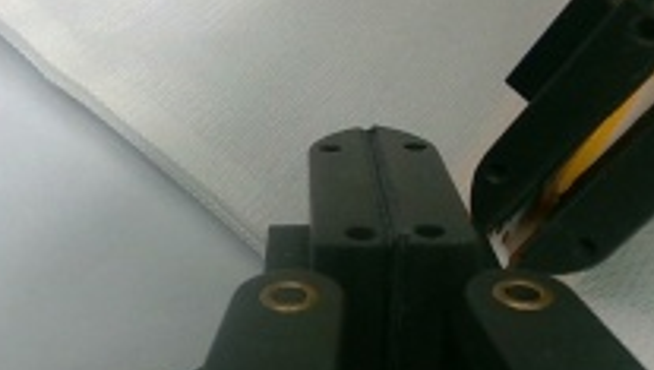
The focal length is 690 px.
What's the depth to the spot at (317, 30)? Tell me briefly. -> I'd estimate 13.5 cm.
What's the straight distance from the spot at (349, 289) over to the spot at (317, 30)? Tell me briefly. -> I get 8.0 cm.
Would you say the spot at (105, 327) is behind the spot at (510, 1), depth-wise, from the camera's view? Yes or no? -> No.
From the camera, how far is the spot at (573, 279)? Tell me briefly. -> 11.5 cm or so.
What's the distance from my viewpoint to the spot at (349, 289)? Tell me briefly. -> 6.6 cm or so.
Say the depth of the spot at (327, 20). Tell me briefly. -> About 13.6 cm.
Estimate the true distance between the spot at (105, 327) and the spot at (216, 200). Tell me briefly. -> ~2.7 cm
